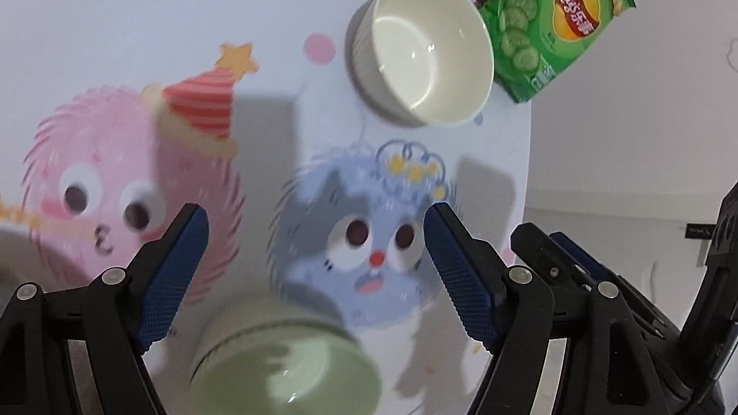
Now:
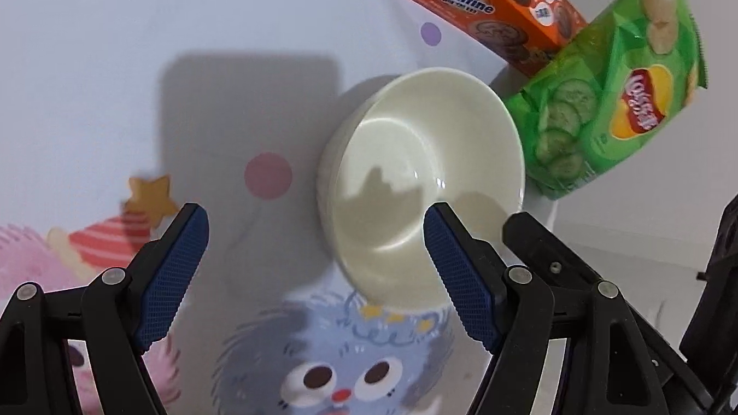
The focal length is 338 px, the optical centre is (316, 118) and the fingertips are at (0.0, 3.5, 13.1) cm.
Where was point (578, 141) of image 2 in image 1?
[529, 35]
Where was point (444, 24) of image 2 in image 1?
out of view
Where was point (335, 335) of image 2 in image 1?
[370, 187]
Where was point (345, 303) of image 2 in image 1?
[376, 156]
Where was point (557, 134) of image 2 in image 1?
[513, 31]
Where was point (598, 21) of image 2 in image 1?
out of view
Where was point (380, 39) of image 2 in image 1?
out of view
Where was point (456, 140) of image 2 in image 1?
[444, 37]
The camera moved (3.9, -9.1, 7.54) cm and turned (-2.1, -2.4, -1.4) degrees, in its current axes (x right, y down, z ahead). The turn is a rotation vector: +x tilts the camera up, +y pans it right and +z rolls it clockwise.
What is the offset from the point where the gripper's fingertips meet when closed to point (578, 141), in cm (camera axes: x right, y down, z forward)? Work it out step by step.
In image 1: (529, 35)
Lens distortion: too large to triangulate
Depth by eye ≈ 16.1 cm
Right of the camera ≈ 16.0 cm
Down from the camera ≈ 1.4 cm
From the fingertips = (right, down, depth) - fingertips = (16.0, 1.4, 16.1) - (0.0, 3.5, 13.1) = (16.0, -2.1, 3.0) cm
Would the fingertips close on that exact spot? no
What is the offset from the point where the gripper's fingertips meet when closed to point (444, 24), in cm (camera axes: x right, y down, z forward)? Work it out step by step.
In image 1: out of view, so can't triangulate
Depth by eye ≈ 21.3 cm
Right of the camera ≈ 8.7 cm
Down from the camera ≈ -6.4 cm
From the fingertips = (right, down, depth) - fingertips = (8.7, -6.4, 21.3) - (0.0, 3.5, 13.1) = (8.7, -9.9, 8.2) cm
Would the fingertips close on that exact spot? no
